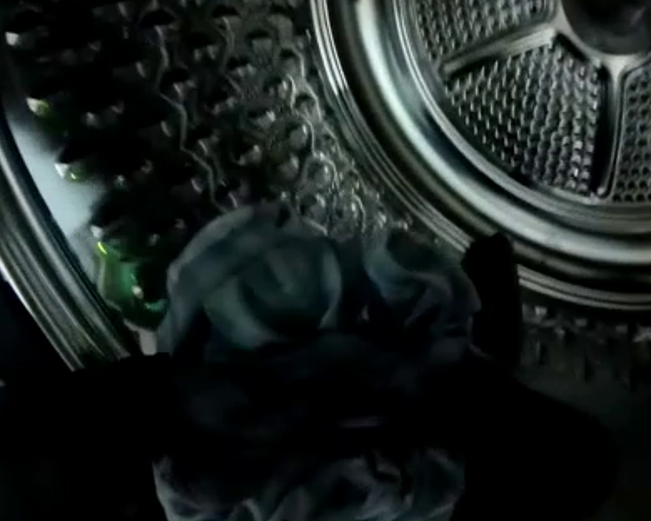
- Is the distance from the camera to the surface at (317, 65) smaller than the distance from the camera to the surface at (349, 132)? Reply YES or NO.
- YES
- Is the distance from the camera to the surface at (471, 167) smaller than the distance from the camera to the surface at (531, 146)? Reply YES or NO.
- NO
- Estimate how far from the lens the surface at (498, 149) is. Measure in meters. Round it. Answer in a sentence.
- That's 0.23 meters.
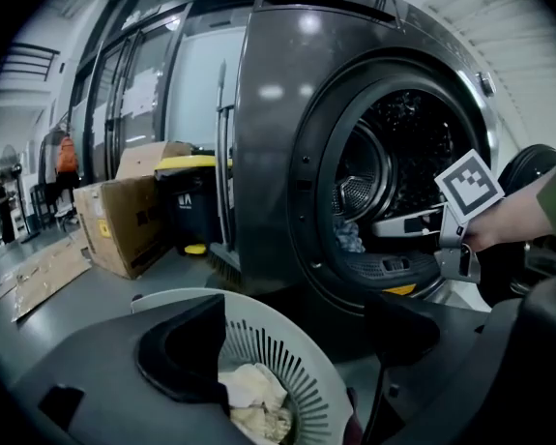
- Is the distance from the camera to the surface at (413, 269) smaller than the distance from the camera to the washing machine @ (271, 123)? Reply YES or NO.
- NO
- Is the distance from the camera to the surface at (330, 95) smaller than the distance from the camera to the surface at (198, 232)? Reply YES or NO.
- YES
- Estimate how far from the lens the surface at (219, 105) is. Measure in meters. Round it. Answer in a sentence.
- That's 0.37 meters.
